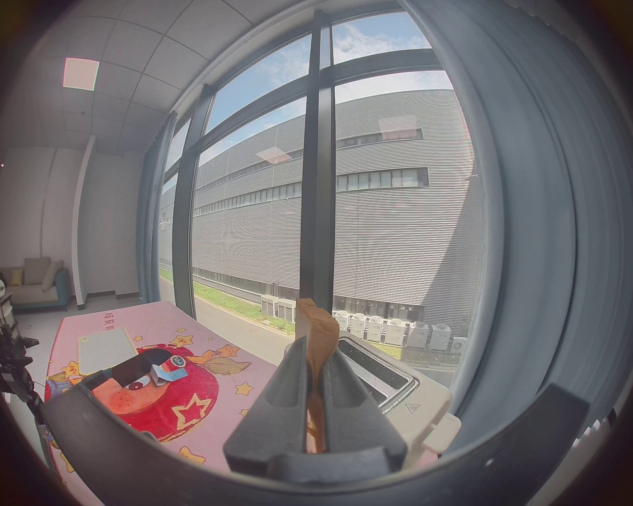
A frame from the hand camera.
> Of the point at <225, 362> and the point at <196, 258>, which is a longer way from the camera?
the point at <196, 258>
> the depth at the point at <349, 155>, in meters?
0.63 m
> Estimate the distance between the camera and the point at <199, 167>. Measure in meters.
1.27 m
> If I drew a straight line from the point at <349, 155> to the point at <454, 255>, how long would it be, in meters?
0.54 m
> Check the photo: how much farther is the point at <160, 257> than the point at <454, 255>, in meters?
1.16 m
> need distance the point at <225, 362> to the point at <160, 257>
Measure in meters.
2.08 m
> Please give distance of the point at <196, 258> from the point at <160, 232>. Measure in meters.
0.97 m
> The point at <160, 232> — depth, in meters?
1.66 m
